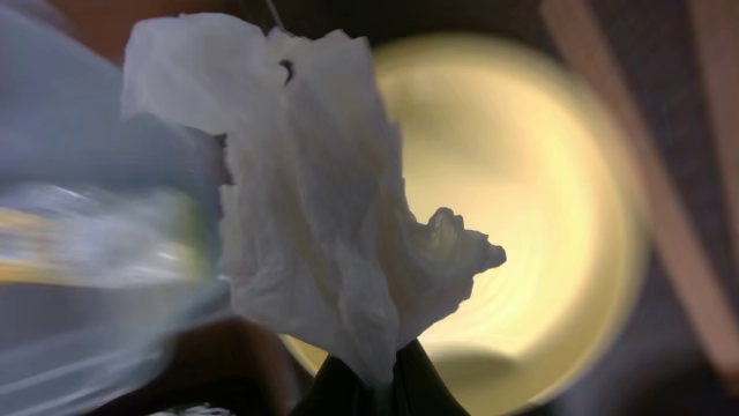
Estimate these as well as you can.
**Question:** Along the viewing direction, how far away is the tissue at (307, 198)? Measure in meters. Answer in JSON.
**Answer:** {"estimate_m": 0.088}

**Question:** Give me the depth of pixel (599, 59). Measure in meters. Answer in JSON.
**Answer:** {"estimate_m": 0.199}

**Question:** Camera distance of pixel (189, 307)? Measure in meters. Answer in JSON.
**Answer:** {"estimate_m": 0.216}

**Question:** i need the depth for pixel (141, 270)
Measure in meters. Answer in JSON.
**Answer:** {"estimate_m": 0.210}

